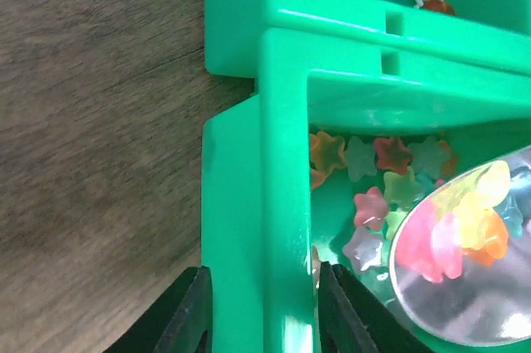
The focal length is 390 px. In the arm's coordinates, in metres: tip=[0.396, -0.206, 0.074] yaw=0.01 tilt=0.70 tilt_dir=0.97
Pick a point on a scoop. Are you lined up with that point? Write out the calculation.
Scoop: pixel (481, 260)
Where the gripper would land if it went straight down: (266, 288)
Error right in the picture ≈ 0.084 m
Error up in the picture ≈ -0.001 m
Picture right, in the arm's axes = (cos(yaw), sin(yaw)) = (cos(0.01), sin(0.01)) = (1.000, 0.010)
Picture up, in the arm's axes = (-sin(yaw), cos(yaw)) = (-0.010, 1.000)
Move = error right × picture right + error up × picture up = 0.084 × (1.000, 0.010) + (-0.001) × (-0.010, 1.000) = (0.084, 0.000) m
Goal = tip + move = (0.396, -0.206) + (0.084, 0.000) = (0.480, -0.206) m
Length of the move = √(0.084² + 0.000²) = 0.084 m
Lined up (within 0.02 m)? 0.084 ≥ 0.02, so no
